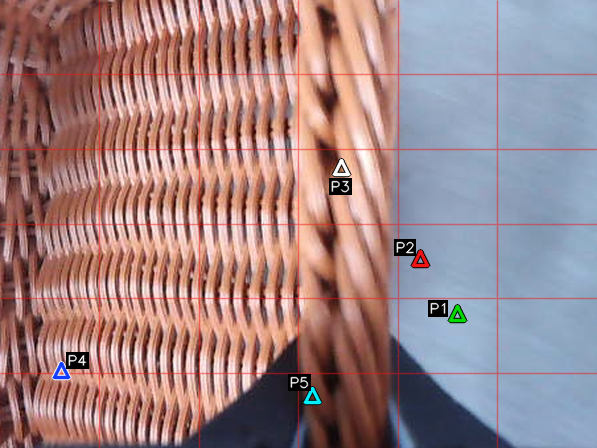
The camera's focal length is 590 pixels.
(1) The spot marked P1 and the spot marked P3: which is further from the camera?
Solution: The spot marked P1, it's more distant.
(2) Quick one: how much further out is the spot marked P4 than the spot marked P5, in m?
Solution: Close to 0.138 metres.
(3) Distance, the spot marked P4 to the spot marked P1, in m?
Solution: Close to 0.144 metres.
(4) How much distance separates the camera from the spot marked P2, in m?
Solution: Close to 0.210 metres.
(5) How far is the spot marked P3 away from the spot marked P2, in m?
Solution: I get 0.127 metres.
